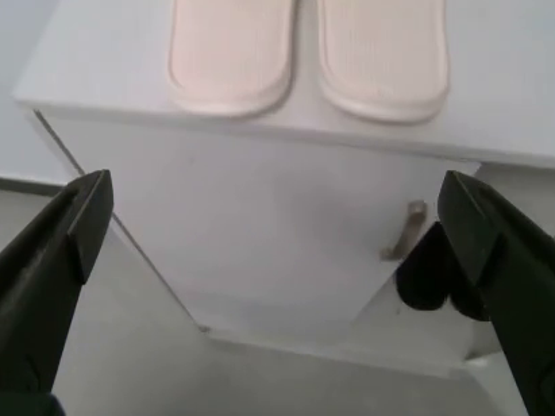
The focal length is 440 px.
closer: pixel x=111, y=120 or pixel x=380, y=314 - pixel x=111, y=120
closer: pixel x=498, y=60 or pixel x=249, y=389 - pixel x=498, y=60
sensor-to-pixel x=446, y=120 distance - 0.256 m
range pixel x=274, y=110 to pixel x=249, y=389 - 0.860 m
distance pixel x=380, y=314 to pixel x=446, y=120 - 0.707 m
